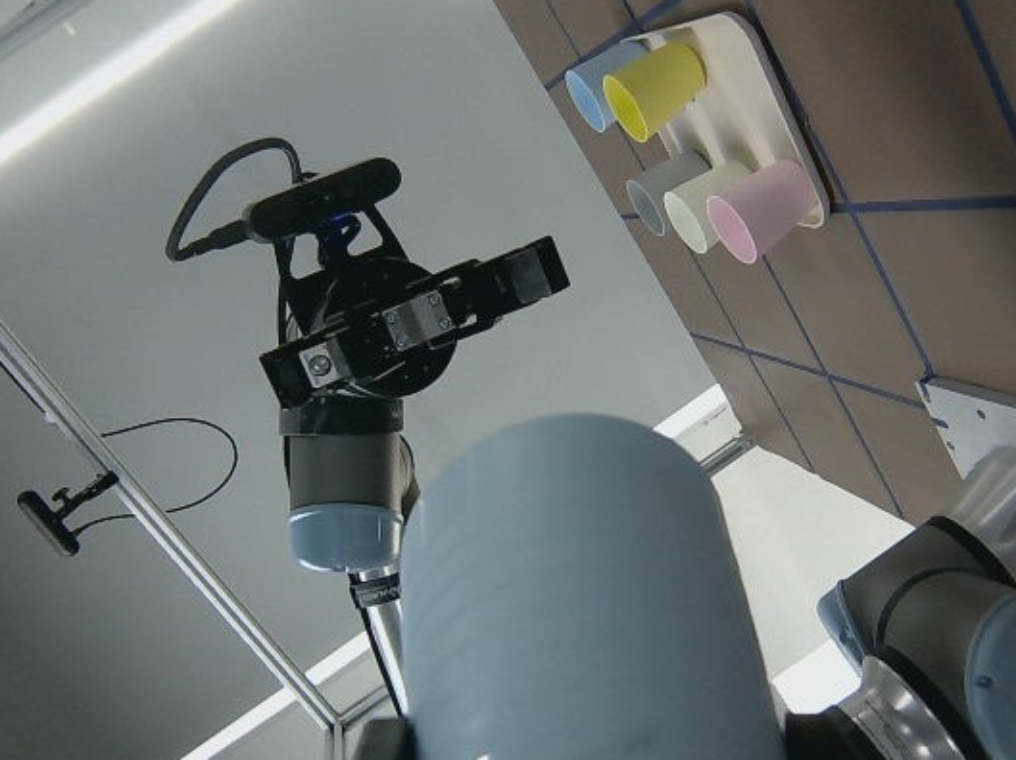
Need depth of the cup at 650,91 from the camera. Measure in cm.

Measured from the camera, the cup at 650,91 is 89.7cm away.

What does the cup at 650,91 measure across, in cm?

The cup at 650,91 is roughly 6.7cm across.

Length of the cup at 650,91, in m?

The longest visible dimension of the cup at 650,91 is 0.101m.

